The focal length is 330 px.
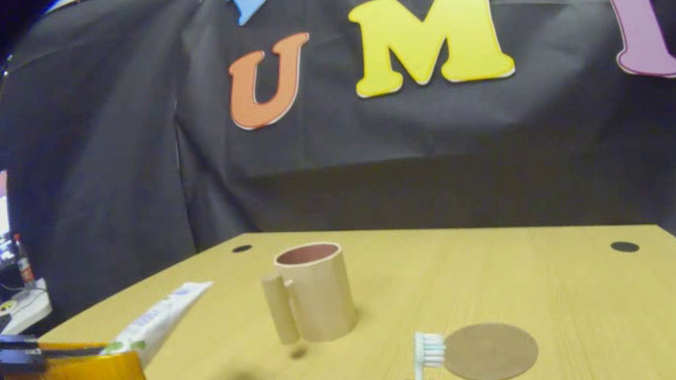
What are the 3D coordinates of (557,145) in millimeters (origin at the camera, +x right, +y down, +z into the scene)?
(403, -117, 500)

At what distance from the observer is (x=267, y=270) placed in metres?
0.57

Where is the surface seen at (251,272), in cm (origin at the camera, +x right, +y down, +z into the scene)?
(-17.0, 16.6, 57.4)

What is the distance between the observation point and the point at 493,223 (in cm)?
60.7

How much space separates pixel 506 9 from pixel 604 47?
0.719 feet

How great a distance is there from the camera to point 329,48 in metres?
0.79

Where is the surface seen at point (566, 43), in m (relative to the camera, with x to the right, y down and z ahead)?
(0.395, -0.354, 0.438)

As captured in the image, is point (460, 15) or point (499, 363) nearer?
point (499, 363)

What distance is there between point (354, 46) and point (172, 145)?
0.79 m

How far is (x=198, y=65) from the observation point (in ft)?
3.64

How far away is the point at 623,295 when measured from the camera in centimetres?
23.0

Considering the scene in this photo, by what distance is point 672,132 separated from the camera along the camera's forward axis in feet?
1.11

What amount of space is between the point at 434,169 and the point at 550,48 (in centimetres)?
38.7

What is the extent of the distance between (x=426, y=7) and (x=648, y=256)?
2.411ft

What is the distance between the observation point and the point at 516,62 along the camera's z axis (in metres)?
0.52

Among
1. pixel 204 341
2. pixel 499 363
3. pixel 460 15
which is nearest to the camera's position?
pixel 499 363

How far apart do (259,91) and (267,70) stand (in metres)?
0.08

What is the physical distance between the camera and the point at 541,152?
52.2 cm

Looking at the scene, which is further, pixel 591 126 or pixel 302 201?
pixel 302 201

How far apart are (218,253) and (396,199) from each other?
479mm

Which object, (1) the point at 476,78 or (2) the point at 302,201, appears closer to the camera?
(1) the point at 476,78

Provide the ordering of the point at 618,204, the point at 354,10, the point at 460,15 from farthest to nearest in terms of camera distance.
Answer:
the point at 354,10 > the point at 460,15 > the point at 618,204

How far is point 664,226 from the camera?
1.247ft
